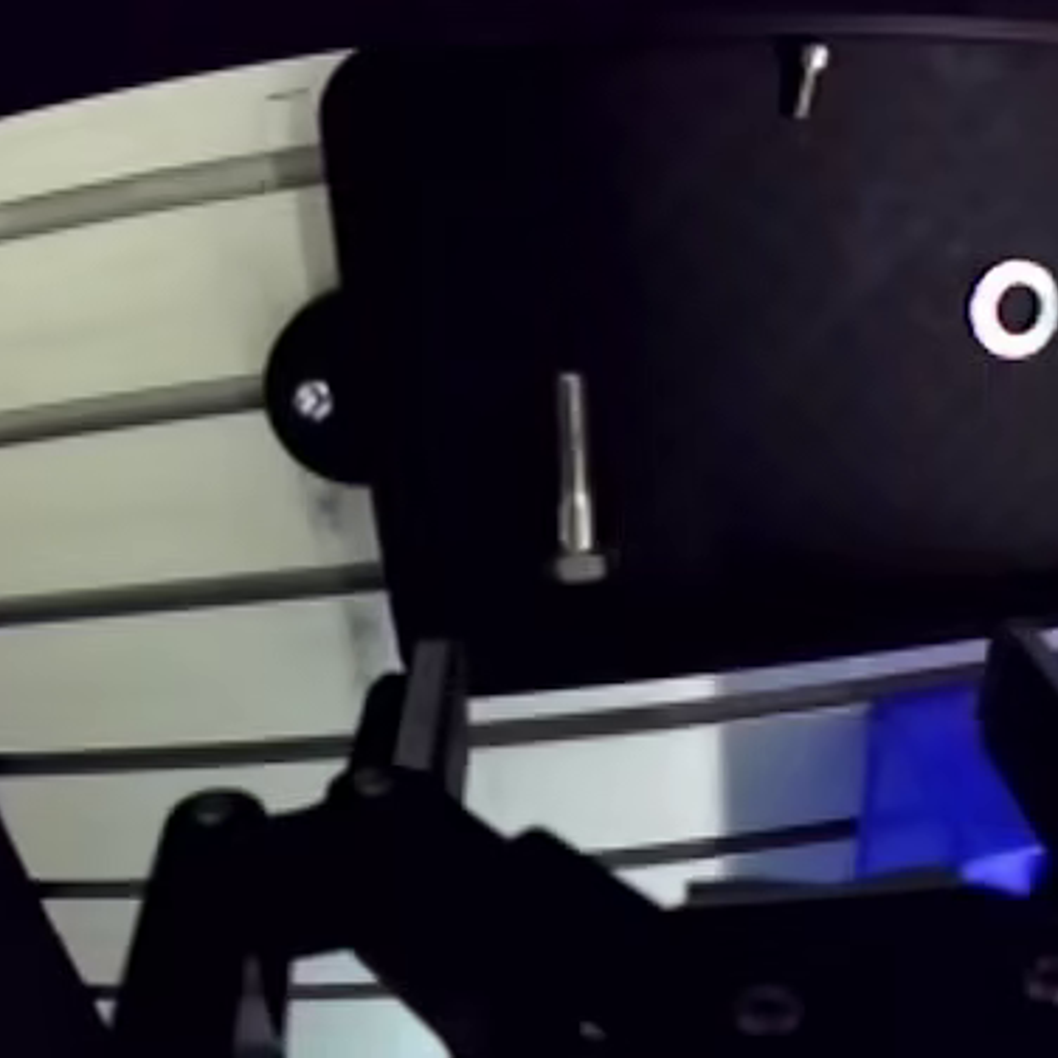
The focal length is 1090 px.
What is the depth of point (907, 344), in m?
0.238
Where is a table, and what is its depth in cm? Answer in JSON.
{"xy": [88, 310], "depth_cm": 23.0}
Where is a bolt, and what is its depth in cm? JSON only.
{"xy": [581, 479], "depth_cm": 23.6}
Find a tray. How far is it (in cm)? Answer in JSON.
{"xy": [758, 339], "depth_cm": 23.6}
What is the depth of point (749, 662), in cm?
25.8
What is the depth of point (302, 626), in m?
0.267
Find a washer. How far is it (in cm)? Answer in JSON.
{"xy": [1014, 308], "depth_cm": 23.3}
